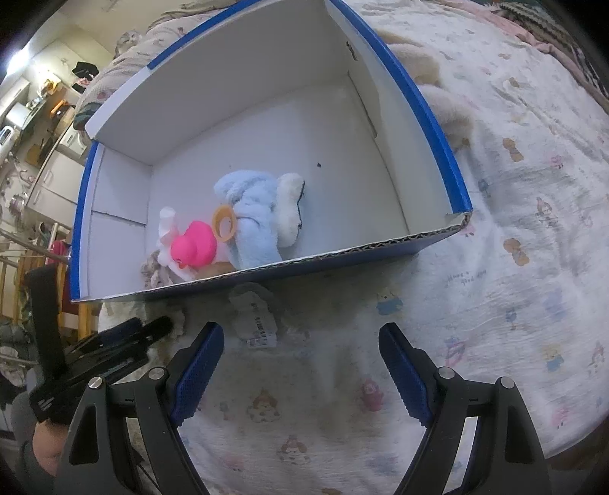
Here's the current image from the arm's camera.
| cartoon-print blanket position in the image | x=495, y=229 |
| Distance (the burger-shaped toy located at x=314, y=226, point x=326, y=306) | not visible |
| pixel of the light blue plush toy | x=255, y=221 |
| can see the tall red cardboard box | nope |
